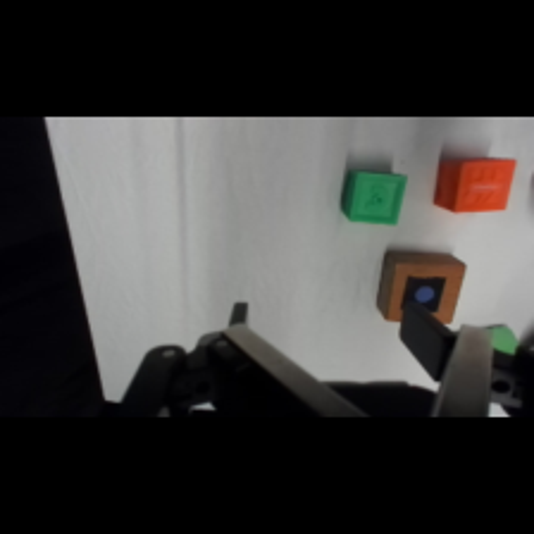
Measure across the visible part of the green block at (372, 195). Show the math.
Physical span ≈ 5.8 cm
Endpoints: (368, 223), (376, 171)
Span in the image = √((376 - 368)² + (223 - 171)²) = 53 px
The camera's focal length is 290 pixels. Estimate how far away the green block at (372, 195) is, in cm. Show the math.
Distance = focal length × physical span / span in the image = 290 × 5.8 / 53 = 31.7 cm
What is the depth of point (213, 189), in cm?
38.5
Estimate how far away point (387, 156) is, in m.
0.357
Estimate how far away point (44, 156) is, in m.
0.388
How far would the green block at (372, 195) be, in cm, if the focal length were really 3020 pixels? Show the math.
Distance = focal length × physical span / span in the image = 3020 × 5.8 / 53 = 330.5 cm
